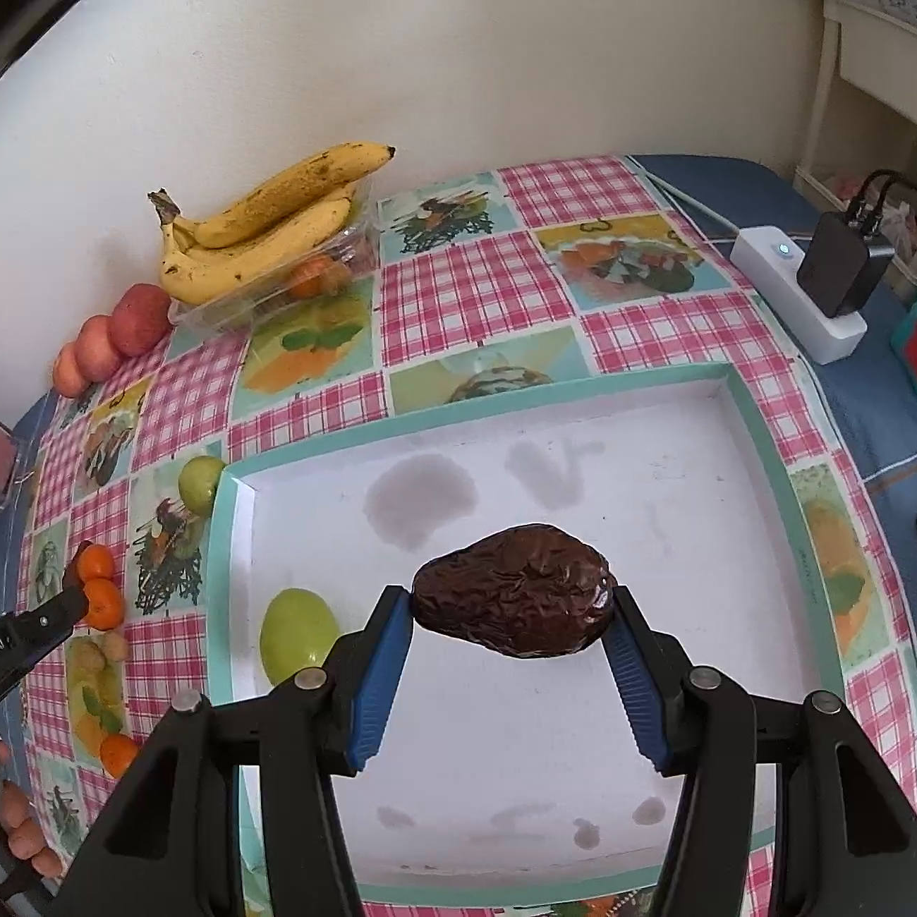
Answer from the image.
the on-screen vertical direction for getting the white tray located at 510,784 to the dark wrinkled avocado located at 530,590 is up
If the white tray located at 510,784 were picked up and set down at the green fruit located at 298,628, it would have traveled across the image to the left.
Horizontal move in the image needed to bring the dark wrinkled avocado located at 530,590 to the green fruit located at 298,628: left.
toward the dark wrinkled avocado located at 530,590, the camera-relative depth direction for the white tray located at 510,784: closer
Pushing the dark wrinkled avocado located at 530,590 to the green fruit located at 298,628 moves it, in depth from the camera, farther
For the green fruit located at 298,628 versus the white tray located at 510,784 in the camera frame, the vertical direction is up.
